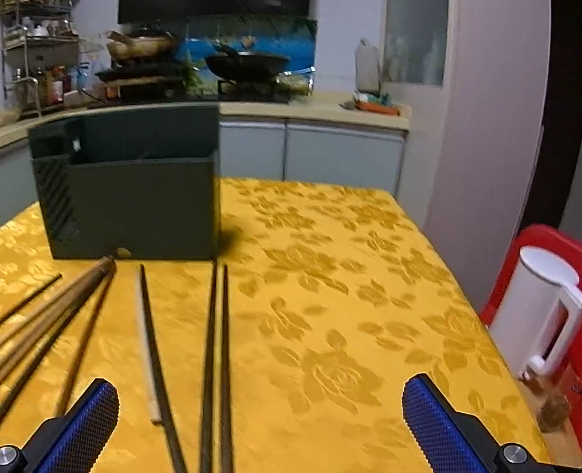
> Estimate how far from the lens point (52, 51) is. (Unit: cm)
121.0
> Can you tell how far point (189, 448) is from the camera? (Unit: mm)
177
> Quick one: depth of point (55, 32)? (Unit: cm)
114.0
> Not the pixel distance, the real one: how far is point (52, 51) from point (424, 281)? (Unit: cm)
176.5
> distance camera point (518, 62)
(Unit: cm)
70.3
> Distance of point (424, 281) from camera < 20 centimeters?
Nope
